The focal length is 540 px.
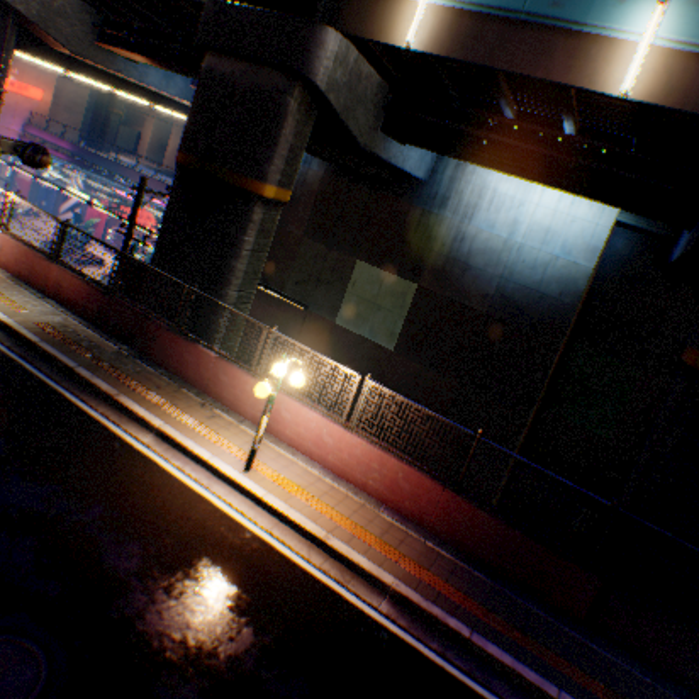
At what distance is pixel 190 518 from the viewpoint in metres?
9.42

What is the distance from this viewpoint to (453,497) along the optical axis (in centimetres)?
1065

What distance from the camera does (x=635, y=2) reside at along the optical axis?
10.1 metres

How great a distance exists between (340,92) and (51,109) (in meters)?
54.5

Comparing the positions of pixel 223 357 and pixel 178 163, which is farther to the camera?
pixel 178 163

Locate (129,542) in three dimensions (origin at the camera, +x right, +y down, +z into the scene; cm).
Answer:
(-324, 281, 849)

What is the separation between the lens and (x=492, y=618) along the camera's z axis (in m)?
9.30

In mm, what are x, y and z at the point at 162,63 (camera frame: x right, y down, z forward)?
(-7426, -11357, 20726)

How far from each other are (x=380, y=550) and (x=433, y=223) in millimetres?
14802

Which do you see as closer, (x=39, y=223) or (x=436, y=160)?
(x=436, y=160)

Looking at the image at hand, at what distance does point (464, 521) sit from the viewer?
10.6 metres

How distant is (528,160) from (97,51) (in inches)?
736

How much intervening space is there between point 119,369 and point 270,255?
13.4 m

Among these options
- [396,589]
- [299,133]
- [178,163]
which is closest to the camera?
[396,589]

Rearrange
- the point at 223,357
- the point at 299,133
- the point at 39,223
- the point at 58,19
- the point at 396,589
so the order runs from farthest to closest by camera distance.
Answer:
the point at 39,223
the point at 58,19
the point at 299,133
the point at 223,357
the point at 396,589

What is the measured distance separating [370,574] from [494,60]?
10.8 meters

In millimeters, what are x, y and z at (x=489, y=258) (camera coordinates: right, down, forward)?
(5473, -3578, 20749)

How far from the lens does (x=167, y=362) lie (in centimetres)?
1372

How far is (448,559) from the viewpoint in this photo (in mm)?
10424

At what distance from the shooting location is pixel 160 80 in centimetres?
2502

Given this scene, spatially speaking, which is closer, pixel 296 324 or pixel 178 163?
pixel 178 163

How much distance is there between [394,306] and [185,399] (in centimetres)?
1191

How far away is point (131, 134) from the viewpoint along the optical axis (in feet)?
247
